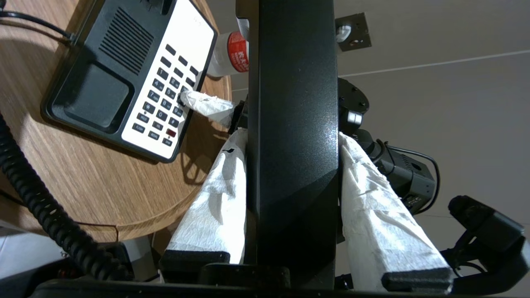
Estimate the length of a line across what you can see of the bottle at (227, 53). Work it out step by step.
Actual size ≈ 6.2 cm
Edges: (227, 33), (228, 74)
Size in pixels = √((228 − 227)² + (74 − 33)²) = 41 px
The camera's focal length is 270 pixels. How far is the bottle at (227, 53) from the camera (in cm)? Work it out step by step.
Depth = focal length × actual size / size in pixels = 270 × 6.2 / 41 = 40.8 cm
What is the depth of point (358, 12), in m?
0.670
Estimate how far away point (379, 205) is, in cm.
7.8
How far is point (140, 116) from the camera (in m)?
0.303
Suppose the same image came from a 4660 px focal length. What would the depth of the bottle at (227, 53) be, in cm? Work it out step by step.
Depth = focal length × actual size / size in pixels = 4660 × 6.2 / 41 = 704.7 cm
